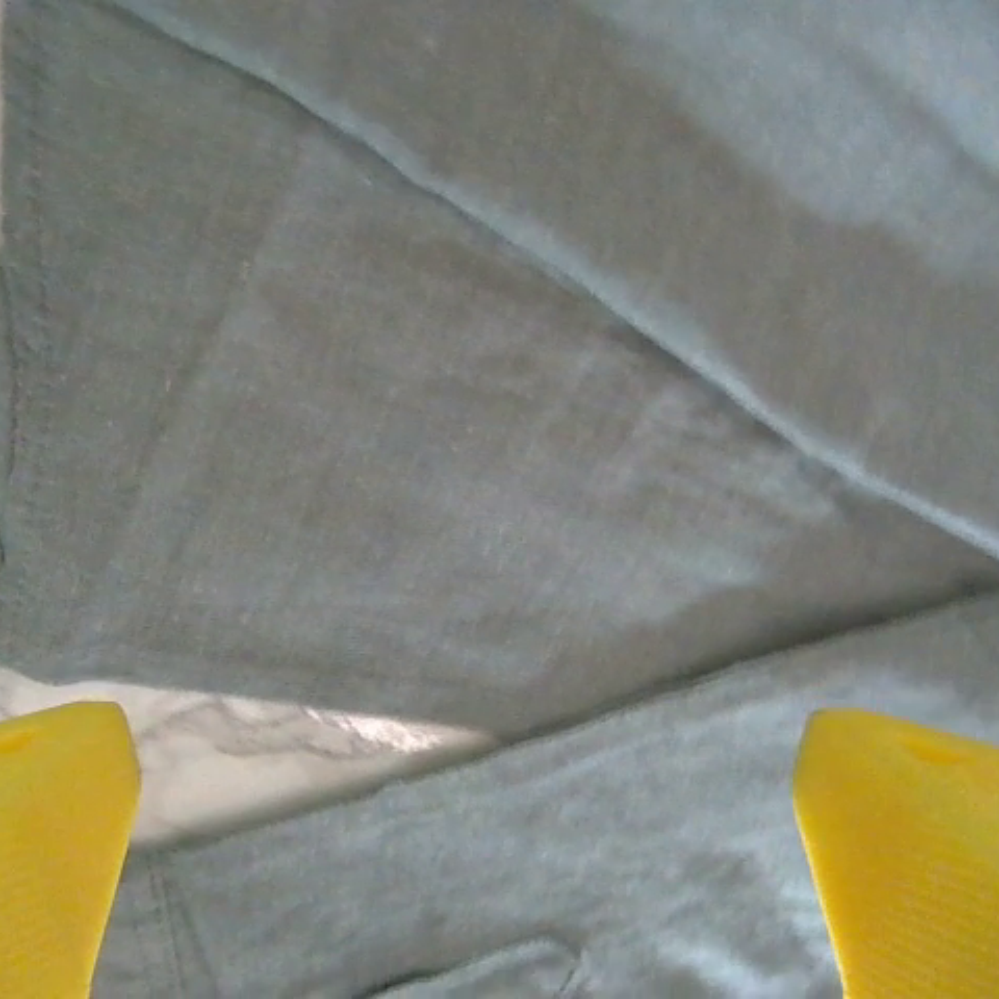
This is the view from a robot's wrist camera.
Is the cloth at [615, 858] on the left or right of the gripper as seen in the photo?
Right

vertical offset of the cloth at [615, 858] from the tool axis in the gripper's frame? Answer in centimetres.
12.8 centimetres down

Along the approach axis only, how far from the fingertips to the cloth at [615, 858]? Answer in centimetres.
8.0 centimetres

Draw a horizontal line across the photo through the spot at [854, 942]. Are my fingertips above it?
Yes

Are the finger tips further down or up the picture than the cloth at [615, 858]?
Up

